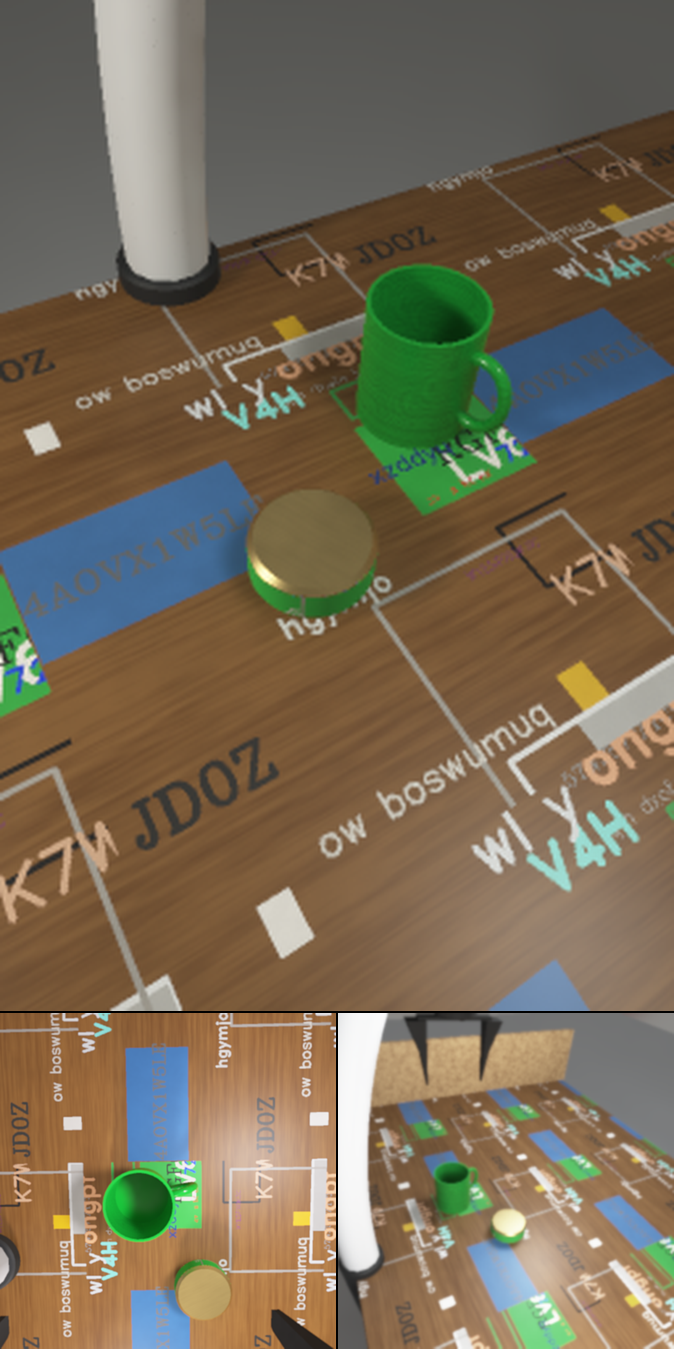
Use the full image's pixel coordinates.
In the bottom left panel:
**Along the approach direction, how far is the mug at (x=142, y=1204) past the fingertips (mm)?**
I'd say 332 millimeters.

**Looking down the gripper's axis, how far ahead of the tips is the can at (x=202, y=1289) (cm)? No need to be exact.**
Approx. 30 centimeters.

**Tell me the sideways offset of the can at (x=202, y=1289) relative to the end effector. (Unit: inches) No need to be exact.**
Approximately 4 inches to the right.

